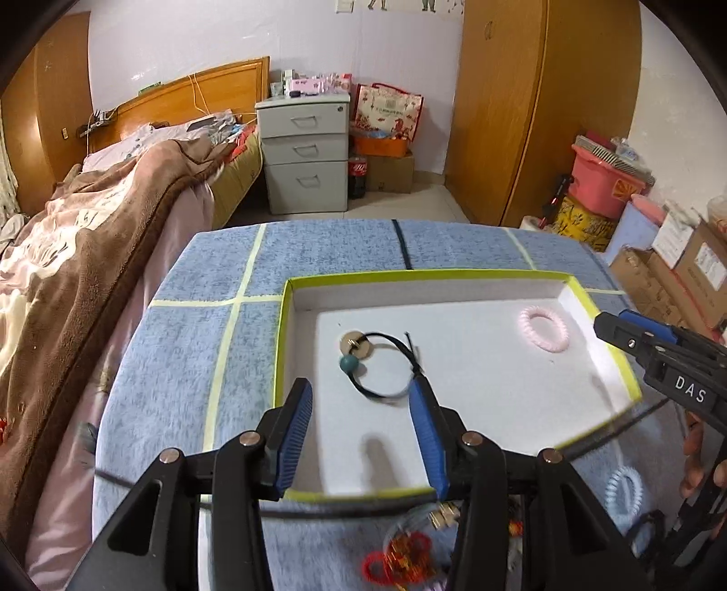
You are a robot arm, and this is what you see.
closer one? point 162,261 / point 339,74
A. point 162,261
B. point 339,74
A
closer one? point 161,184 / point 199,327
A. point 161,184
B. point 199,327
B
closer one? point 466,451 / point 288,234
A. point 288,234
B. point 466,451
B
